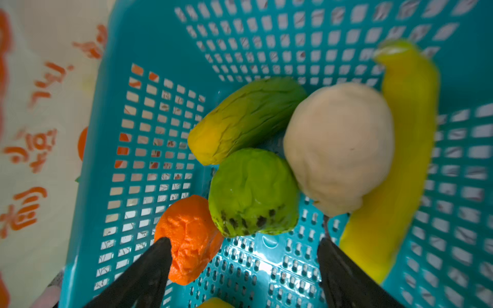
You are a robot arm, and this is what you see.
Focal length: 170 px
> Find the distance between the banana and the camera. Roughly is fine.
approx. 0.11 metres
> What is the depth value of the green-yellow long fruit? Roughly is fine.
approx. 0.15 metres
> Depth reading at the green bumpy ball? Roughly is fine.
approx. 0.11 metres
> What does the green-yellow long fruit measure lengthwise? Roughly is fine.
approx. 0.11 metres
